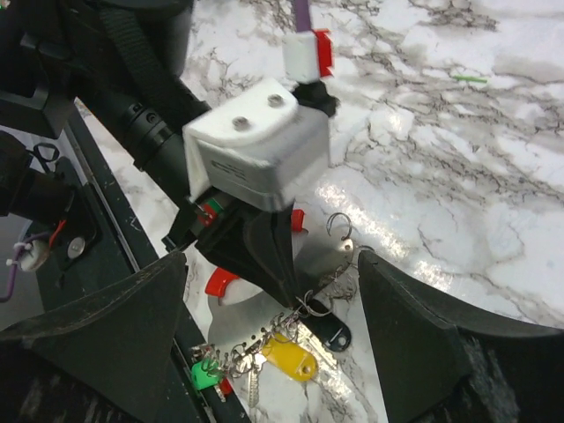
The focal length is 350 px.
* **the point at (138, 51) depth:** 5.7 inches
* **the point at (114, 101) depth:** 7.7 inches
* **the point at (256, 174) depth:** 4.8 inches
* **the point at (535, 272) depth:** 8.8 inches
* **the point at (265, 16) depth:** 17.8 inches
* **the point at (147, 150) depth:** 7.8 inches
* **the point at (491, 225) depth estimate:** 9.6 inches
